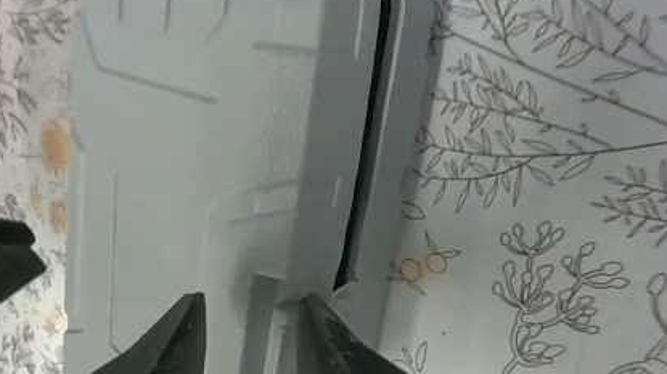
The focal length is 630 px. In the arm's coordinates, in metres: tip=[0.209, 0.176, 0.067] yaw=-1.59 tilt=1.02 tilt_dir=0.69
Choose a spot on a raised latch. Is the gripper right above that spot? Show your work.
Raised latch: at (285, 345)
Going straight down, the gripper lands at: (347, 279)
Error right in the picture ~ -0.004 m
Error up in the picture ~ -0.015 m
Picture right, in the arm's axes = (cos(yaw), sin(yaw)) = (cos(-1.59), sin(-1.59)) = (-0.019, -1.000)
Picture up, in the arm's axes = (-sin(yaw), cos(yaw)) = (1.000, -0.019)
Move = error right * picture right + error up * picture up = -0.004 * (-0.019, -1.000) + (-0.015) * (1.000, -0.019) = (-0.015, 0.004) m
New position = tip + move = (0.209, 0.176) + (-0.015, 0.004) = (0.194, 0.180) m
Distance to move = sqrt((-0.015)**2 + 0.004**2) = 0.016 m
Lined up (within 0.02 m)? 0.016 < 0.02, so yes
